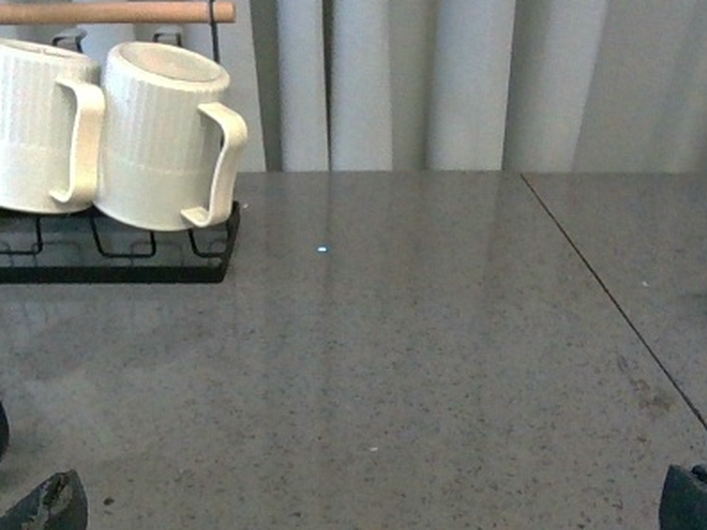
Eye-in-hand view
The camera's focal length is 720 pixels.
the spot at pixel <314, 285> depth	0.501 metres
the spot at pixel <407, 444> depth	0.345 metres
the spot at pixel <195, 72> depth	0.441 metres
